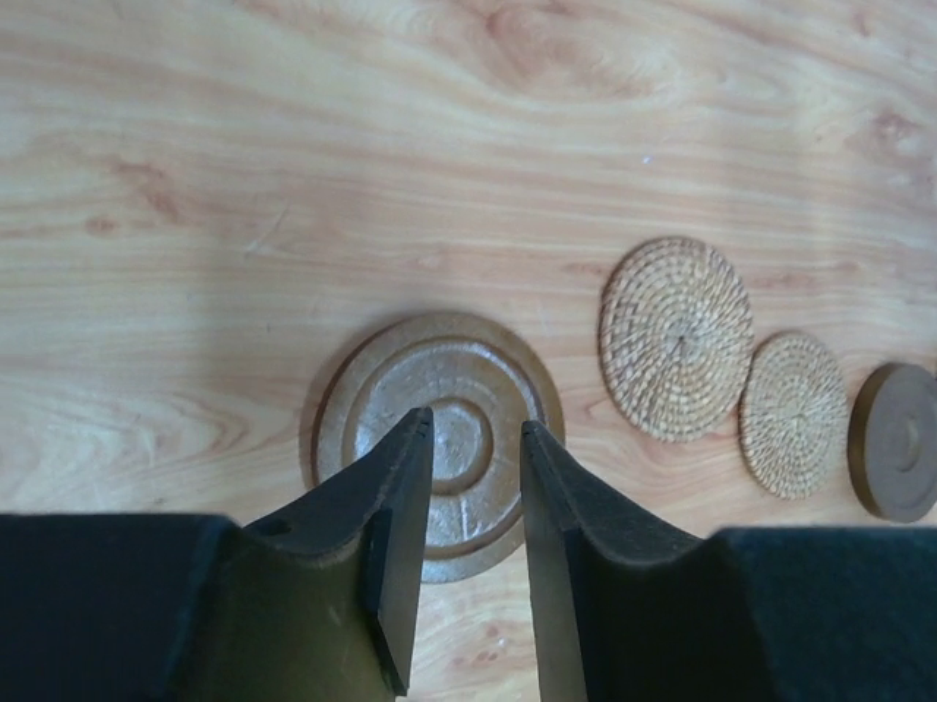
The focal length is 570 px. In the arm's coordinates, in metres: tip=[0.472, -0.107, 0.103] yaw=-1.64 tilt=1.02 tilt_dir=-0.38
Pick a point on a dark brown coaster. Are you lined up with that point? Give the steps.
Dark brown coaster: pixel (463, 366)
Where the gripper would land, going straight down: (383, 414)
Offset right in the picture ≈ 0.033 m
Offset up in the picture ≈ 0.020 m
Picture right, in the arm's axes = (cos(yaw), sin(yaw)) = (cos(-1.64), sin(-1.64)) = (-0.069, -0.998)
Picture up, in the arm's axes = (-sin(yaw), cos(yaw)) = (0.998, -0.069)
Move = offset right * picture right + offset up * picture up = 0.033 * (-0.069, -0.998) + 0.020 * (0.998, -0.069) = (0.018, -0.034) m
New position = tip + move = (0.472, -0.107) + (0.018, -0.034) = (0.490, -0.141) m
Distance to move = sqrt(0.018^2 + (-0.034)^2) = 0.038 m
Lined up (within 0.02 m)? 0.038 >= 0.02, so no
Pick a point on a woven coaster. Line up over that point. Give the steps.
Woven coaster: pixel (675, 332)
Where the gripper would land, going straight down: (383, 414)
Offset right in the picture ≈ 0.156 m
Offset up in the picture ≈ 0.043 m
Picture right, in the arm's axes = (cos(yaw), sin(yaw)) = (cos(-1.64), sin(-1.64)) = (-0.069, -0.998)
Picture up, in the arm's axes = (-sin(yaw), cos(yaw)) = (0.998, -0.069)
Move = offset right * picture right + offset up * picture up = 0.156 * (-0.069, -0.998) + 0.043 * (0.998, -0.069) = (0.032, -0.159) m
New position = tip + move = (0.472, -0.107) + (0.032, -0.159) = (0.504, -0.266) m
Distance to move = sqrt(0.032^2 + (-0.159)^2) = 0.162 m
Already lined up (within 0.02 m)? 0.162 >= 0.02, so no
